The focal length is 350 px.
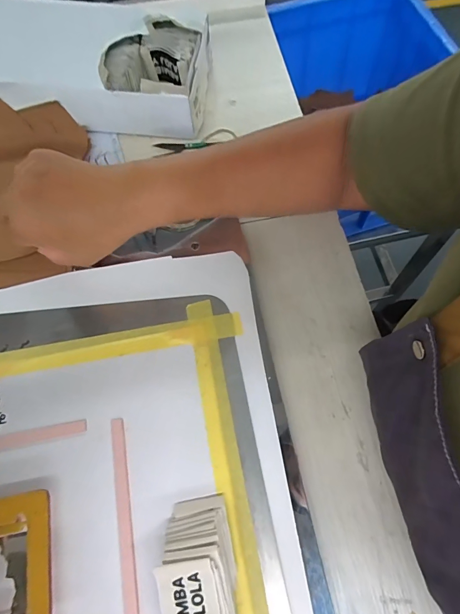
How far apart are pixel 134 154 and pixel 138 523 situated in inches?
16.20

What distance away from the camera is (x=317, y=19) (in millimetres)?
672

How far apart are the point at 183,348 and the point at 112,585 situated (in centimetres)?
19.5

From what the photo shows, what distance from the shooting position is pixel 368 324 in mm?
344

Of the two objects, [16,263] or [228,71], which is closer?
[16,263]

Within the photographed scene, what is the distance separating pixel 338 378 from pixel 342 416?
1.46 inches

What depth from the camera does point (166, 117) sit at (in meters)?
0.435

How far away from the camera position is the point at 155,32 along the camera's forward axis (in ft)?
1.529

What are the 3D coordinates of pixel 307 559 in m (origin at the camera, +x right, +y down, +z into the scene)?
(0.062, 0.201, 0.248)

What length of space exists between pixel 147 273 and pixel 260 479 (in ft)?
0.738

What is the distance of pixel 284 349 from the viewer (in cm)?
33.5

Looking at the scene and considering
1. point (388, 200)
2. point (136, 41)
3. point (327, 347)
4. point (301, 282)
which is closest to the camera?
point (388, 200)

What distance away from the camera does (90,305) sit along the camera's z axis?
1.166ft

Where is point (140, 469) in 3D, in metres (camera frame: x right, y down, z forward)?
(-0.074, 0.139, 0.285)

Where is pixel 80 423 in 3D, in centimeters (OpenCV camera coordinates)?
(-12.8, 10.5, 30.5)

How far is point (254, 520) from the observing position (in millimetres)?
259

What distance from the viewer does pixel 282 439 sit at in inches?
11.31

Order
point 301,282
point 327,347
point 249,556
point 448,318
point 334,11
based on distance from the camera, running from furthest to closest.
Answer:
point 334,11 > point 301,282 > point 327,347 > point 249,556 > point 448,318

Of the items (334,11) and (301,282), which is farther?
(334,11)

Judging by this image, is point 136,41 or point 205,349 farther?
point 136,41

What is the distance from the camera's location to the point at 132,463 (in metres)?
0.288

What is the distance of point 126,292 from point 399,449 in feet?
0.918

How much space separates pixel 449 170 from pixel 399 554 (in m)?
0.296
